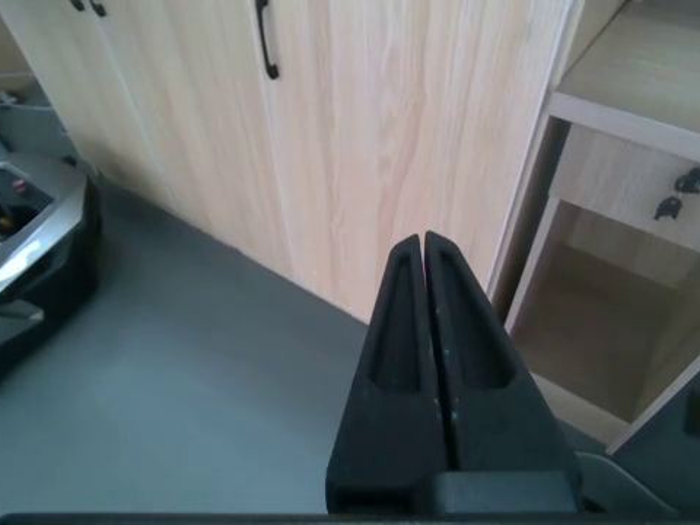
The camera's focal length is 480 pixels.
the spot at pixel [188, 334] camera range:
1.123 m.
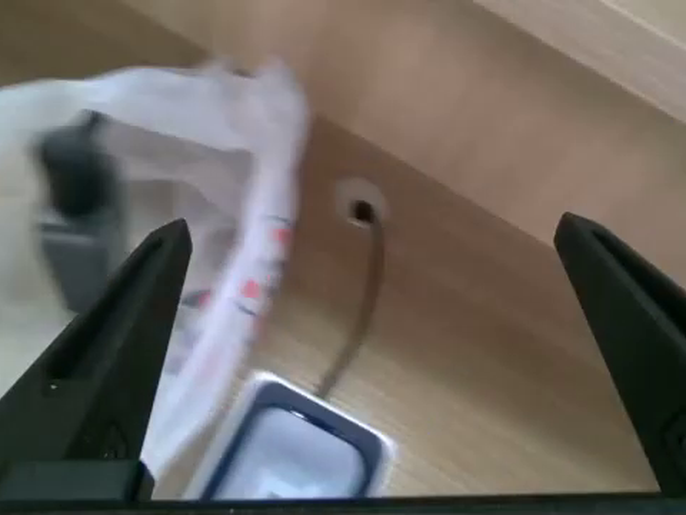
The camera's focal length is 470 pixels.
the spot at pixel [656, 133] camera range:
0.421 m.
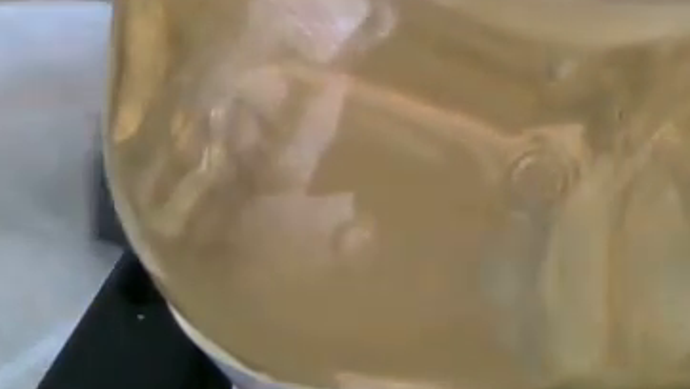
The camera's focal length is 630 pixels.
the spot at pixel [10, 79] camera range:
0.321 m.
